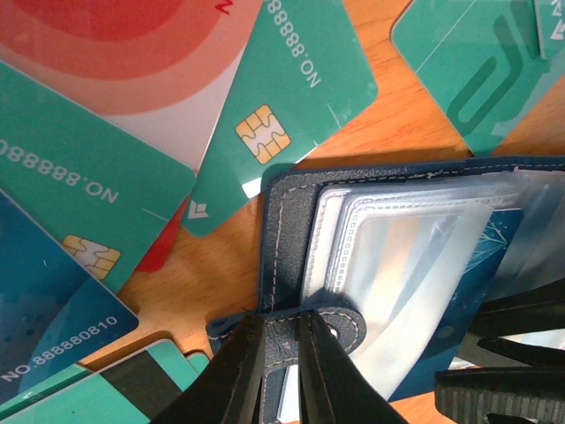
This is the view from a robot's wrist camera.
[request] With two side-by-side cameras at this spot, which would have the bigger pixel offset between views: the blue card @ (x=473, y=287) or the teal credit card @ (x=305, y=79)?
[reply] The teal credit card.
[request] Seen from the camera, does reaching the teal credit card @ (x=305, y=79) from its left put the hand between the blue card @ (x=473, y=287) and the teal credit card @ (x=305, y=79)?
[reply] No.
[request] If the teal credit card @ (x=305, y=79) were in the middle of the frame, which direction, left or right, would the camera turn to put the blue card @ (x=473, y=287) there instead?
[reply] Right.
